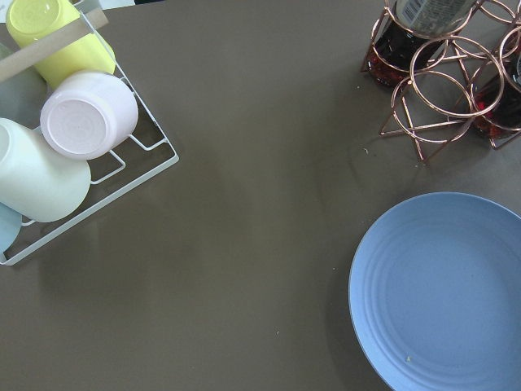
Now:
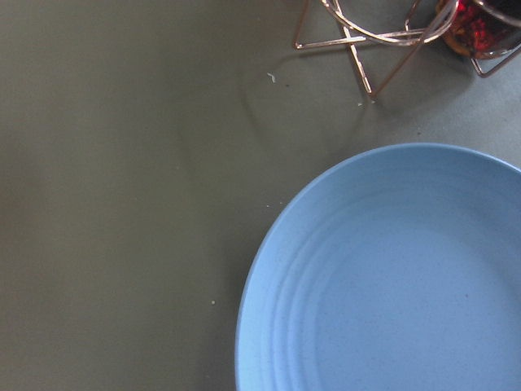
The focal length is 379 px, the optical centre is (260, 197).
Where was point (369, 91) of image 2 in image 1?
[422, 159]
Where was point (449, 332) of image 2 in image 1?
[460, 294]
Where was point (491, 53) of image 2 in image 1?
[500, 136]
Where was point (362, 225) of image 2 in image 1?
[414, 234]
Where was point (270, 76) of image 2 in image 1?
[365, 150]
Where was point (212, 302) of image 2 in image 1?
[334, 268]
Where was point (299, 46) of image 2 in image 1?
[382, 133]
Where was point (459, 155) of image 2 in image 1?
[471, 199]
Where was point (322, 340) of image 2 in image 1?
[389, 292]
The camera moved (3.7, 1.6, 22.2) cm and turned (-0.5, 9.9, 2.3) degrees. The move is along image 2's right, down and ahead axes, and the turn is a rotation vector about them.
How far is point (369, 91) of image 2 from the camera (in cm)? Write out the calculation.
In image 1: (422, 159)
Lens distortion: small
Corrected for the turn = (422, 159) rotated by (0.5, -9.9, -2.3) degrees = (348, 153)
Disparity in y = 153 − 91 = 62 px
Pixels from centre = 153 − 197 = -44 px
Depth = (focal length × move down − pixels from centre × move ahead) ÷ disparity = (379 × 1.6 − (-44) × 22.2) ÷ 62 = (606.4 − (-976.8)) ÷ 62 = 1583.2 ÷ 62 = 25.5 cm
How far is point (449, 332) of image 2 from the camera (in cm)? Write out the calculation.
In image 1: (460, 294)
Lens distortion: small
Corrected for the turn = (460, 294) rotated by (0.5, -9.9, -2.3) degrees = (386, 277)
Disparity in x = 386 − 449 = -63 px
Pixels from centre = 386 − 260 = 126 px
Depth = (focal length × move right − pixels from centre × move ahead) ÷ disparity = (379 × 3.7 − 126 × 22.2) ÷ (-63) = (1402.3 − 2797.2) ÷ (-63) = -1394.9 ÷ (-63) = 22.1 cm
